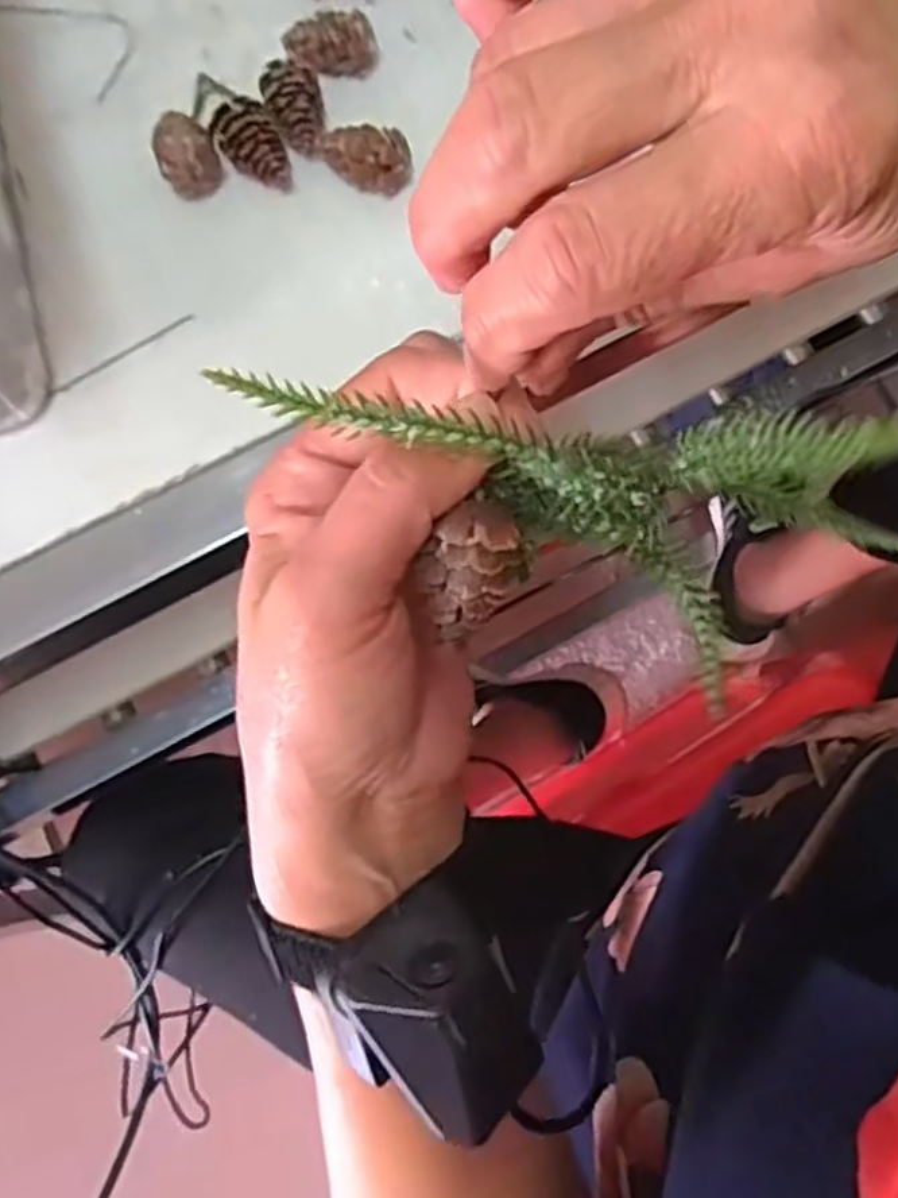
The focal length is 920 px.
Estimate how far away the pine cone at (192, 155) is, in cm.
35.1
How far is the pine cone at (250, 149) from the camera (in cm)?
35.1
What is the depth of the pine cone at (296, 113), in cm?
35.5
